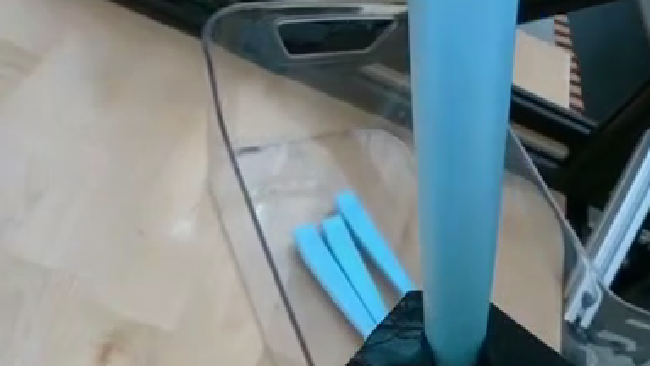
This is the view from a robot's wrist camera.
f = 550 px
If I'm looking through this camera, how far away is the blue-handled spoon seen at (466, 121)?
roughly 7.0 centimeters
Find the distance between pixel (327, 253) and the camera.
roughly 32.7 centimeters
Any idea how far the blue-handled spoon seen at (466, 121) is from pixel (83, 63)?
roughly 35.6 centimeters
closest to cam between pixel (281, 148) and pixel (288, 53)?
pixel (288, 53)
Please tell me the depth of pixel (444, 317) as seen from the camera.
roughly 7.8 centimeters
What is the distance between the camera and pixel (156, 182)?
roughly 33.9 centimeters
